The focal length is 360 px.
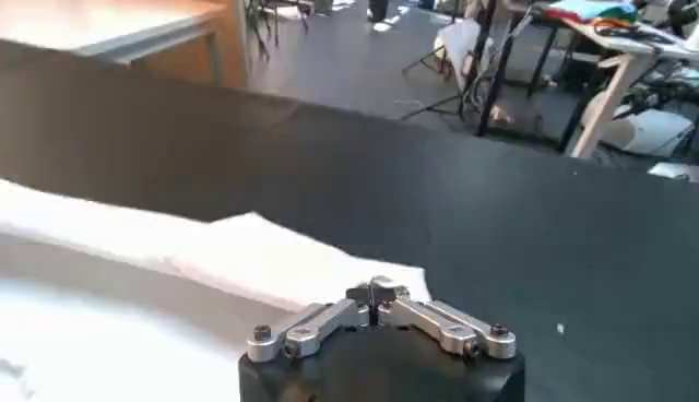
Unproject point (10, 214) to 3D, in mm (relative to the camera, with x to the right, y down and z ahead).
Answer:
(-317, 6, 330)

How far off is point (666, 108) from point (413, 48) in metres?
2.529

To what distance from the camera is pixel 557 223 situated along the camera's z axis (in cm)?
40.2

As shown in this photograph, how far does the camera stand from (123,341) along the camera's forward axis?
242 mm

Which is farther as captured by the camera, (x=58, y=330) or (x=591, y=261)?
(x=591, y=261)

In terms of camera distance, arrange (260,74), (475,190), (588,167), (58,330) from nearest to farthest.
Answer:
1. (58,330)
2. (475,190)
3. (588,167)
4. (260,74)

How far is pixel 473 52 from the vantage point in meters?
2.086

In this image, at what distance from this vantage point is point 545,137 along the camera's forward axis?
92.84 inches

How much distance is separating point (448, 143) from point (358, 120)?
141mm

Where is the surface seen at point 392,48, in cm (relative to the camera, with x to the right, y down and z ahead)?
(43.8, -177.8, 402.9)

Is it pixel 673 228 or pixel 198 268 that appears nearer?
pixel 198 268

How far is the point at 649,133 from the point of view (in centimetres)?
222.6

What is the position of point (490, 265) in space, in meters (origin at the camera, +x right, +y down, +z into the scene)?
(0.130, 0.055, 0.342)

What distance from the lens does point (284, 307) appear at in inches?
11.23

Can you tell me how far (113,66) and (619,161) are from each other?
268.4 centimetres

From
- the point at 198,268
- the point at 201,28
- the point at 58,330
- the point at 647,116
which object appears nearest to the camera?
the point at 58,330

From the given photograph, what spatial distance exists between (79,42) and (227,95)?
433 millimetres

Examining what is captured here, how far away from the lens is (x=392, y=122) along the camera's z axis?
566 mm

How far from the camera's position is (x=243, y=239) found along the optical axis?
0.336m

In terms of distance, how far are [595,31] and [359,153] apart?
4.287 feet

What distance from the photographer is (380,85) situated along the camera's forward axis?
3.051m

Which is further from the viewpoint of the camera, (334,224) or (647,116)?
(647,116)

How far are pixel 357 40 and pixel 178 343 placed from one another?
4403mm
